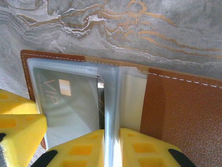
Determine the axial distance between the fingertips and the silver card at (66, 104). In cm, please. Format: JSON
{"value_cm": 1.1}
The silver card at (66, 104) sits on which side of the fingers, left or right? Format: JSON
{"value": "left"}
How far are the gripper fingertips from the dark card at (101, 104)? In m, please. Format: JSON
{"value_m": 0.025}
